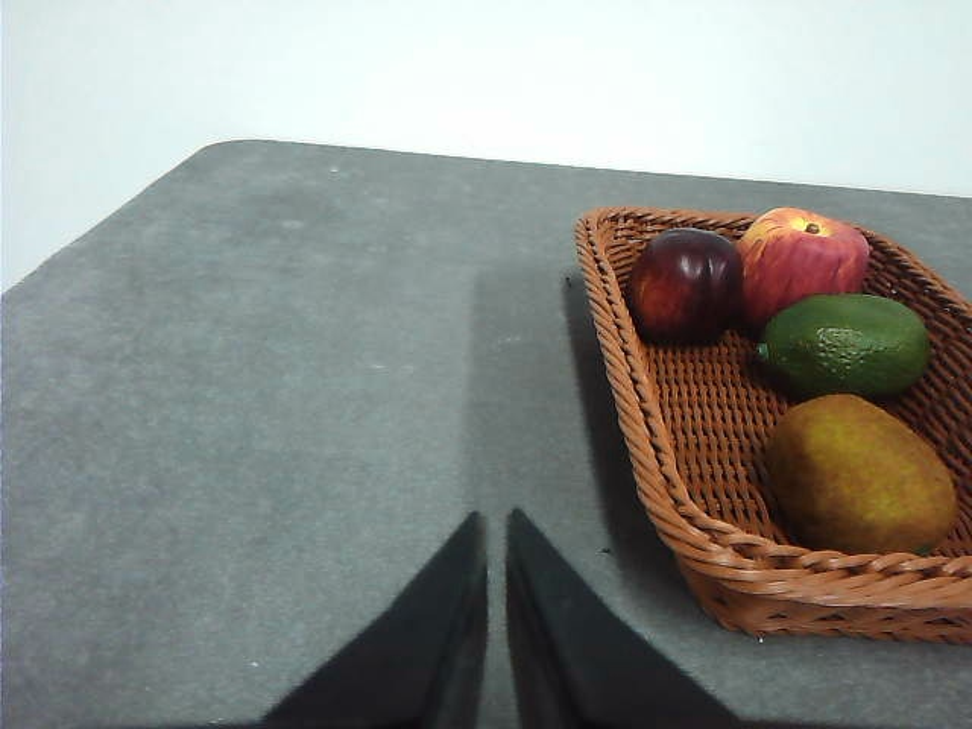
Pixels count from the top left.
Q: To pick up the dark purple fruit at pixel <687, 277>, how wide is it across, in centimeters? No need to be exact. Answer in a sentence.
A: The real width of the dark purple fruit at pixel <687, 277> is roughly 6 cm.
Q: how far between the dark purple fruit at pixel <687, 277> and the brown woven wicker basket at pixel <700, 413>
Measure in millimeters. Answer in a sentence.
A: As the crow flies, the dark purple fruit at pixel <687, 277> to the brown woven wicker basket at pixel <700, 413> is 74 mm.
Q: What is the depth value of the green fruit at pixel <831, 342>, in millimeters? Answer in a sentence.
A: From the lens, the green fruit at pixel <831, 342> is about 330 mm away.
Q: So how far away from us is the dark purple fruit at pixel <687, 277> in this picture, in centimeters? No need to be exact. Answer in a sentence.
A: The range from the camera to the dark purple fruit at pixel <687, 277> is 36 cm.
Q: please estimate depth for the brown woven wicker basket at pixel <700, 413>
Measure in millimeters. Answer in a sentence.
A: The brown woven wicker basket at pixel <700, 413> appears at a camera distance of 342 mm.
